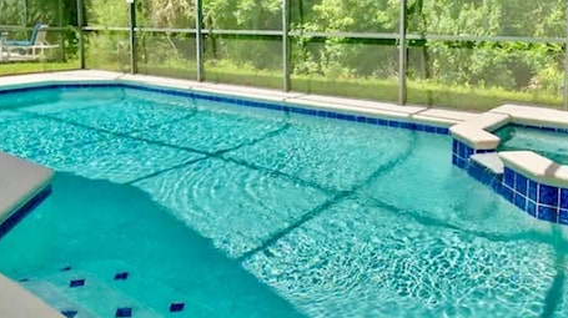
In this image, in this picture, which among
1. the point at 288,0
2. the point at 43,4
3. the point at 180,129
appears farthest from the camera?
the point at 43,4

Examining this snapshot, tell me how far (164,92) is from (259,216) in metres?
6.88

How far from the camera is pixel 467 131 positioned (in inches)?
249

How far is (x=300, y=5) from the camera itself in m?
10.0

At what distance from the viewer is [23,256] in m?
4.05

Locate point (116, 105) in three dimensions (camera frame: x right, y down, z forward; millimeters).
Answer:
(-2630, -844, 10610)

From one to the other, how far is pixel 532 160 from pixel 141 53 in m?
9.24

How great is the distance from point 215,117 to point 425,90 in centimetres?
292

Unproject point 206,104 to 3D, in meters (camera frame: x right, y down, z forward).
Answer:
(-1.21, -0.86, 10.50)

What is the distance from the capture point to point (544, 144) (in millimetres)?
6630

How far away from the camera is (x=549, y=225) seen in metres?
4.63

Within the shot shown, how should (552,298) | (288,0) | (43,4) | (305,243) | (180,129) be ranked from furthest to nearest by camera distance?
(43,4) > (288,0) > (180,129) > (305,243) > (552,298)

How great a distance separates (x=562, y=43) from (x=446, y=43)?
1.50 m

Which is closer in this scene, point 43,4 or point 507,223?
point 507,223

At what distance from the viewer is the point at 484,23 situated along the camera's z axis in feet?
26.8

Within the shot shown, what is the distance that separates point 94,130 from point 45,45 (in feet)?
20.0

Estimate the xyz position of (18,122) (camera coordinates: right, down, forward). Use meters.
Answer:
(-3.53, -0.48, 9.00)

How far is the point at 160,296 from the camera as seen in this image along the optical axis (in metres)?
3.55

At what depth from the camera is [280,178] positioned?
5.96 meters

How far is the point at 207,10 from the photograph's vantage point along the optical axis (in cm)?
1132

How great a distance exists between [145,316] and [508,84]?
20.3ft

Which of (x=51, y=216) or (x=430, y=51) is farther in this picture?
(x=430, y=51)

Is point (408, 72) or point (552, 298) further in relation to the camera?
point (408, 72)
